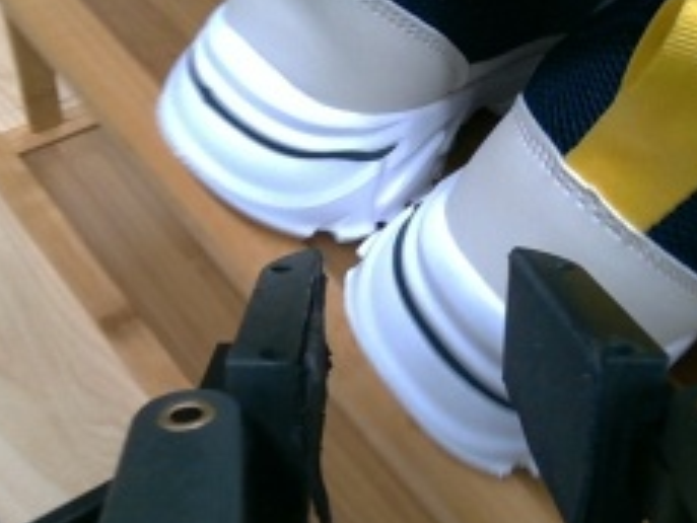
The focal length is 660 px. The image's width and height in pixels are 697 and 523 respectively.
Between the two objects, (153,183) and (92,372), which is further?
(92,372)

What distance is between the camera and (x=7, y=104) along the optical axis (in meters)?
0.436

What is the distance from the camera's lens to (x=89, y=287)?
371 millimetres

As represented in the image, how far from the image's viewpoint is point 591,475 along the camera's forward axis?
7.4 centimetres

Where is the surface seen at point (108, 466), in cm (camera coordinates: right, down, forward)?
(-11.8, 10.1, 32.8)

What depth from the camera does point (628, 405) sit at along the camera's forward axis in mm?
72

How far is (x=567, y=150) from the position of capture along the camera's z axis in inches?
5.65

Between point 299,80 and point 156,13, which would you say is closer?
point 299,80

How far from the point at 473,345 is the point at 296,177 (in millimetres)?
63

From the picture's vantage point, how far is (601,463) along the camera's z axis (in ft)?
0.242

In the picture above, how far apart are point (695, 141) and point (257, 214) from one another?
0.106m

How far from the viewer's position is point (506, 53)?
0.184 m

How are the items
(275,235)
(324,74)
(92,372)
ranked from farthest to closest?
(92,372) → (275,235) → (324,74)

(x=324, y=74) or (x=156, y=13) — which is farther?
(x=156, y=13)

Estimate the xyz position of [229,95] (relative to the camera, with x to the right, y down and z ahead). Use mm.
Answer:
(-30, -43, 170)

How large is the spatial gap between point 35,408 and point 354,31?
27.1cm

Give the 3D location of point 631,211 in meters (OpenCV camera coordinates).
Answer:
(0.061, -0.011, 0.141)

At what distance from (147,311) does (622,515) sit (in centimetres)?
33.0

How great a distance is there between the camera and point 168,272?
15.34 inches

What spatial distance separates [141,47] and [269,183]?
86mm

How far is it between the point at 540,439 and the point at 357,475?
0.276m

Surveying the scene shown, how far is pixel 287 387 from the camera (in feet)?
0.238

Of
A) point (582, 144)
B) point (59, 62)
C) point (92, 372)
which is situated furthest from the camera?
point (92, 372)
